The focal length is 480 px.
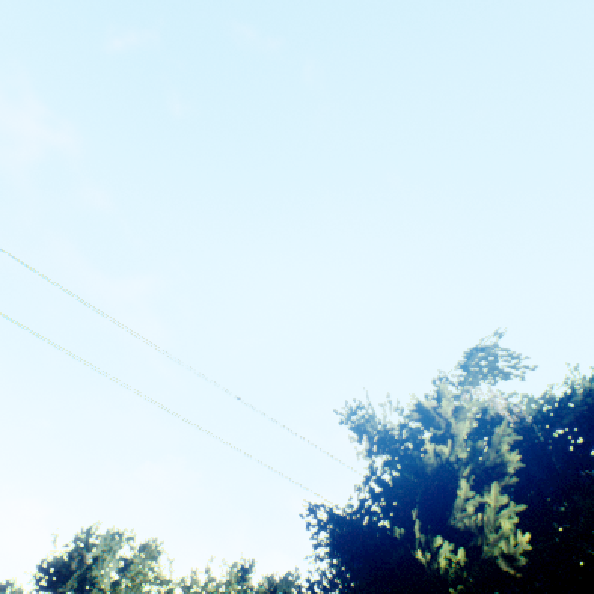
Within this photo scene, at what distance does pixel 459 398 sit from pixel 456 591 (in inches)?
294

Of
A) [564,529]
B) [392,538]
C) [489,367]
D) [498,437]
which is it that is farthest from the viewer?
[489,367]

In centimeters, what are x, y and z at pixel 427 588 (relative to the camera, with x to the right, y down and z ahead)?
(223, 497, 818)

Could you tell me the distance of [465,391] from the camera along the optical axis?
14535 mm

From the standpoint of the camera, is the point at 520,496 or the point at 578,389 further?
the point at 578,389

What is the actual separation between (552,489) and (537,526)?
117 inches

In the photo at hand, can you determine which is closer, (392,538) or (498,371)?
(392,538)

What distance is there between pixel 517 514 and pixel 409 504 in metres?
4.07

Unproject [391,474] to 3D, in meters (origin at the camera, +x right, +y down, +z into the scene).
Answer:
(2.88, 5.38, 14.55)

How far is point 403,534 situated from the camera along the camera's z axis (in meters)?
7.94

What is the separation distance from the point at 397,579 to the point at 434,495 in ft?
5.28

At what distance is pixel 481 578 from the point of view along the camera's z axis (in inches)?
320

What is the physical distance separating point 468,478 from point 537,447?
153 inches

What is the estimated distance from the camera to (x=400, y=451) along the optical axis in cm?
1426

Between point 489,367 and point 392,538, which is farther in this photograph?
point 489,367

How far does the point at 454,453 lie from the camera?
9.03 metres

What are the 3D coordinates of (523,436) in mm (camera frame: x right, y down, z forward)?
(5494, 3389, 11530)

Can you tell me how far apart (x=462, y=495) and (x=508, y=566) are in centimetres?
131

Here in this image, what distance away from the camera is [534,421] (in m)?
11.5

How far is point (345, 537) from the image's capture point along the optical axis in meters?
13.3

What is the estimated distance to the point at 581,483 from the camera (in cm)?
1095

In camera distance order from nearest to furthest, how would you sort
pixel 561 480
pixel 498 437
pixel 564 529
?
pixel 498 437, pixel 564 529, pixel 561 480

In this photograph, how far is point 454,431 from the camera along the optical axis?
10380 mm
